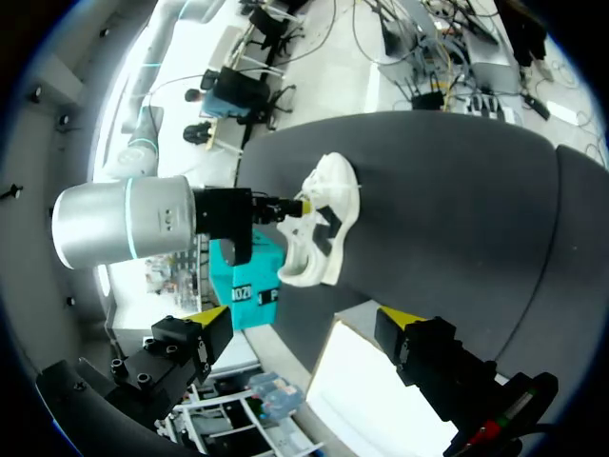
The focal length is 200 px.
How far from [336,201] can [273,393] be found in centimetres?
227.7

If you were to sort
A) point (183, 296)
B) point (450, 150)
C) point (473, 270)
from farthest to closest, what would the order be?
point (183, 296), point (450, 150), point (473, 270)

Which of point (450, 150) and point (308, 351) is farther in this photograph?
point (308, 351)

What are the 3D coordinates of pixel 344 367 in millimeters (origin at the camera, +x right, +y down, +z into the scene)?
(67, 223, 278)

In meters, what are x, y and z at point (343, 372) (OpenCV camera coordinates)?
(0.067, 0.236, 0.278)

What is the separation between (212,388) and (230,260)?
3.29 m

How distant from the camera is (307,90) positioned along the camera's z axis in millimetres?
1767

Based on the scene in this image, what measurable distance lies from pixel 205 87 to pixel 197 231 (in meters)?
2.09

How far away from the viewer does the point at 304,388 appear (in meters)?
1.77

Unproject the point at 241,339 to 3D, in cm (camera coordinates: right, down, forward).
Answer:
(-110.5, 184.1, 303.3)

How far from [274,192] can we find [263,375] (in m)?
2.51

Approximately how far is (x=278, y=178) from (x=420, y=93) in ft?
3.07

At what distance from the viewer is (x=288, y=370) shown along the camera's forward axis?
79.14 inches

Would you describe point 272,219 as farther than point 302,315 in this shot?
No

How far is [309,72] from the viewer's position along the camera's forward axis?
1751 millimetres

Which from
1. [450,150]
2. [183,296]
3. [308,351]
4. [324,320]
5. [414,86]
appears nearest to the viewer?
[450,150]

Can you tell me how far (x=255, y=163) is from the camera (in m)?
0.84

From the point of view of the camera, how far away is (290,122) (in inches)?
79.08

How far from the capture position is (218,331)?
0.09 meters

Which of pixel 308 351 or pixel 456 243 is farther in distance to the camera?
pixel 308 351

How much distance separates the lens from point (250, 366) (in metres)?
2.54

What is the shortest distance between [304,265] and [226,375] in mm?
2970

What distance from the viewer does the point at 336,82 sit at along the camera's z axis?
4.684 ft
